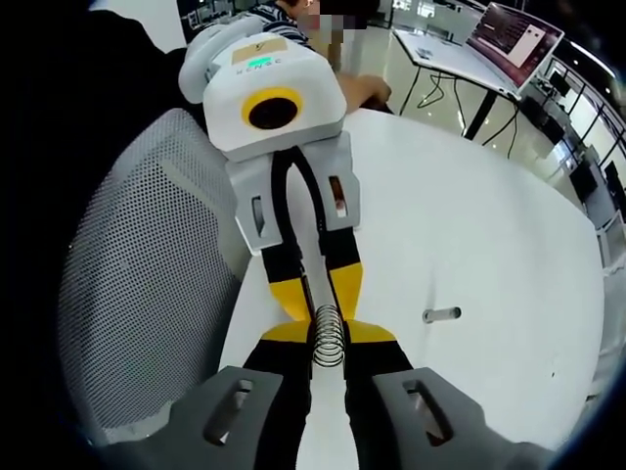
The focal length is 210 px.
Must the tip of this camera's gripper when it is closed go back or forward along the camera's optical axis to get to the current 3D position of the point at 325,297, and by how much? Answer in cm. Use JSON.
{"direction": "forward", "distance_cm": 9.1}

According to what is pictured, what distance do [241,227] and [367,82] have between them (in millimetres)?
456

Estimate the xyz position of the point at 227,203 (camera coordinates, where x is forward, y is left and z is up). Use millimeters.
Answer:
(222, 108, 33)

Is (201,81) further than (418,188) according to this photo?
No

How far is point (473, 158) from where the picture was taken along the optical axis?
31.3 centimetres

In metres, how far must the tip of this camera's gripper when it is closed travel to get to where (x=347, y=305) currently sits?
0.020

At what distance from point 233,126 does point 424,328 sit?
0.250 m

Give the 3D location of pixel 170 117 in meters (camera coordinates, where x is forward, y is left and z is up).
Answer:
(0.128, 0.134, 0.102)

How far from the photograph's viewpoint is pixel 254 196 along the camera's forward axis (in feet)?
0.409

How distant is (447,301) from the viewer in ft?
0.678

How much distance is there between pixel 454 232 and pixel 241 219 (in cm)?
26.6

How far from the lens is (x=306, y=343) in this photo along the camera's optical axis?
8.3cm

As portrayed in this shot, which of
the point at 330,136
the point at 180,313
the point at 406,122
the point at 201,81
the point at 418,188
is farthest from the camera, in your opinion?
the point at 406,122

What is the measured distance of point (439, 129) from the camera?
1.133 ft

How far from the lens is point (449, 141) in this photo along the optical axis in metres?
0.331

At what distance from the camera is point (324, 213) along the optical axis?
0.415 ft

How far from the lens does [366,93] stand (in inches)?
14.71

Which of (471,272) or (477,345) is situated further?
(471,272)

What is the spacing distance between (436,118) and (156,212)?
171.8 cm

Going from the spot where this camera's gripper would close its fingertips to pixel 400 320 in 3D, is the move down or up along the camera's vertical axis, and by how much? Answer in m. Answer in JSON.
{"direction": "down", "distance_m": 0.036}

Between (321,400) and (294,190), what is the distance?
0.864ft

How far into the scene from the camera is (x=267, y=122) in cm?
8.5

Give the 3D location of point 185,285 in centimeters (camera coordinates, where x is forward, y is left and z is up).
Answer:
(17.8, 14.1, -5.6)

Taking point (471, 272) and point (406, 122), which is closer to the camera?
point (471, 272)

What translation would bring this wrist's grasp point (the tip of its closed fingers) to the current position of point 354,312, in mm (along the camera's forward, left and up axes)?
(1, -18, 9)

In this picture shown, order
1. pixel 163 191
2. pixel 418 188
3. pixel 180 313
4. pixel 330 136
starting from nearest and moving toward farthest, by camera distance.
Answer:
1. pixel 330 136
2. pixel 163 191
3. pixel 180 313
4. pixel 418 188

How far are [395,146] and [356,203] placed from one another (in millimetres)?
254
